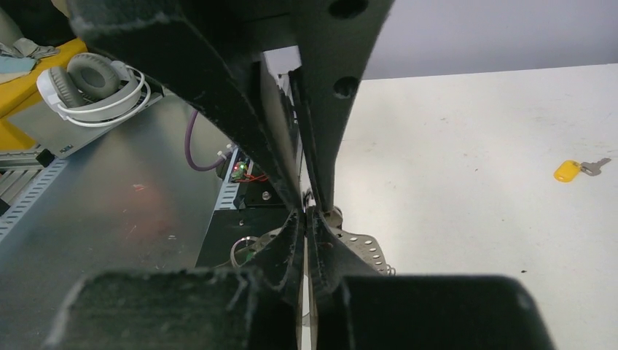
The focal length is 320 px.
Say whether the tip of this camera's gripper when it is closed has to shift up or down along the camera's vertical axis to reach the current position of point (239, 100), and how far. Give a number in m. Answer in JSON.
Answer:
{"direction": "up", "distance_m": 0.038}

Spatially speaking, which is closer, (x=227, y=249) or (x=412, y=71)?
(x=227, y=249)

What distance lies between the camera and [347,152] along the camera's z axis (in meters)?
0.538

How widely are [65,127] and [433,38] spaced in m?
0.798

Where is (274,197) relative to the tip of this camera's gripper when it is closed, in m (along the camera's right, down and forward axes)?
(-0.052, 0.012, 0.327)

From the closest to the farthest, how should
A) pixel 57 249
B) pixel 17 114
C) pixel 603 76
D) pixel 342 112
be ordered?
1. pixel 342 112
2. pixel 57 249
3. pixel 603 76
4. pixel 17 114

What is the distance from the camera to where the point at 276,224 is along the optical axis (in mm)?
448

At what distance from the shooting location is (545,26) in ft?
2.110

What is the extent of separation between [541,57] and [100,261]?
92.3cm

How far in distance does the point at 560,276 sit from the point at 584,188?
15.9 cm

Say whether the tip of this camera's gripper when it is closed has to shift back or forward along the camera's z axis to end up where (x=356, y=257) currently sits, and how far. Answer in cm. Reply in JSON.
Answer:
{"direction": "back", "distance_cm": 6.1}

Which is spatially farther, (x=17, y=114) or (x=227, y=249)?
(x=17, y=114)

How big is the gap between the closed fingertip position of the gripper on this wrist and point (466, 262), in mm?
310

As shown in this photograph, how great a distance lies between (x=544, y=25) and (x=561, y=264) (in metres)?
0.535

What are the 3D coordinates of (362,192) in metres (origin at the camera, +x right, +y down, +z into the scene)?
(0.079, 0.023, 0.472)

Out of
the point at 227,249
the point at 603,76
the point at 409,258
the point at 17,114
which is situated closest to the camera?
the point at 409,258

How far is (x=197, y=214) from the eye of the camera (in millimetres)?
479

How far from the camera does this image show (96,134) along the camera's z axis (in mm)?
631

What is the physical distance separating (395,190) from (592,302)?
0.813 feet

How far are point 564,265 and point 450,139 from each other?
245 millimetres

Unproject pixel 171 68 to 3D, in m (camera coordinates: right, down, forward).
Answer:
(-0.029, -0.023, 0.066)

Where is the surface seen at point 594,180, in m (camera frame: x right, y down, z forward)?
(0.404, 0.004, 0.442)

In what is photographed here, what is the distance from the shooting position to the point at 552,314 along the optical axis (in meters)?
0.328

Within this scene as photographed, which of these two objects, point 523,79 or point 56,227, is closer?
point 56,227

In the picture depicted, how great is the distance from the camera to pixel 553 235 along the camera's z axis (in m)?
0.390

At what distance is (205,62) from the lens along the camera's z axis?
0.219 ft

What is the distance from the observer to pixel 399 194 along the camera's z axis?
46.3 centimetres
